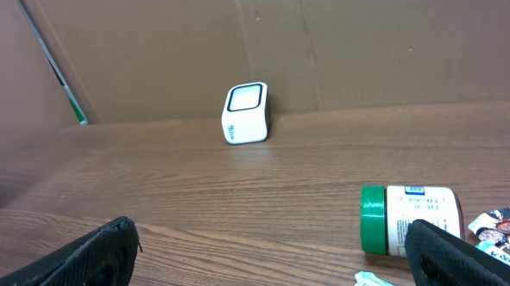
* **jaw tips to the jar at (395, 204) forward along the tool axis:** 13.4 centimetres
* **required lateral move for the jar at (395, 204):** right
